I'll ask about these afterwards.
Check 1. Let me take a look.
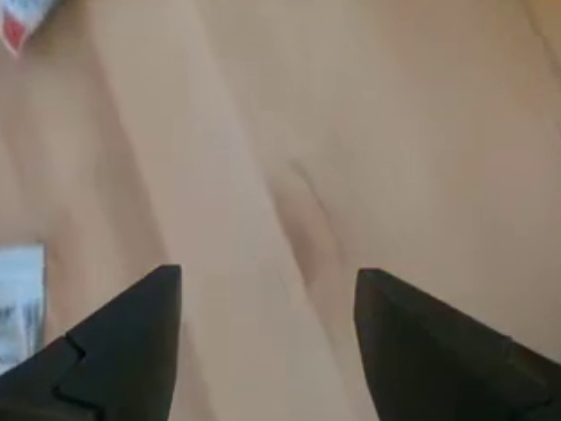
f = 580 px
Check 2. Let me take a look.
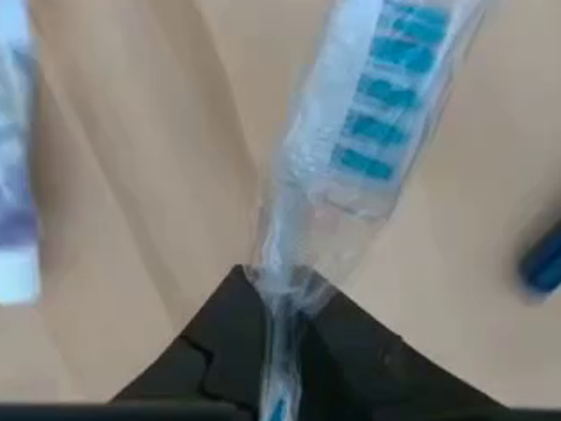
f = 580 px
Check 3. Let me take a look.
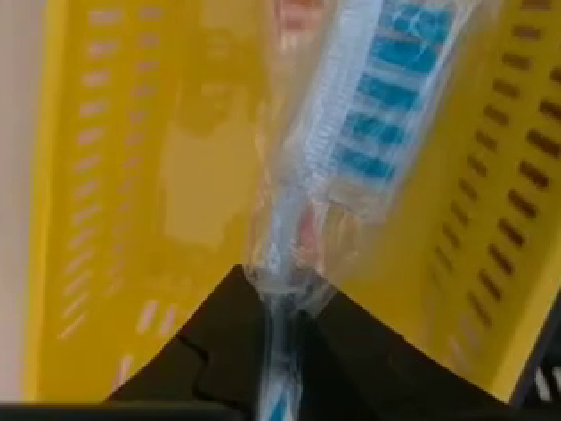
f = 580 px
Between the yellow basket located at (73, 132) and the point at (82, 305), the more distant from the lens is the point at (82, 305).
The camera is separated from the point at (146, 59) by 15 cm.
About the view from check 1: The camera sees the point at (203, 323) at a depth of 19 cm.
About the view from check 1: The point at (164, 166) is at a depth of 20 cm.
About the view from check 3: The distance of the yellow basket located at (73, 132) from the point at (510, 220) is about 10 cm.
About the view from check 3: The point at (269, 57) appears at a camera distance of 16 cm.
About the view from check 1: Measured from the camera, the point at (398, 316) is 9 cm away.
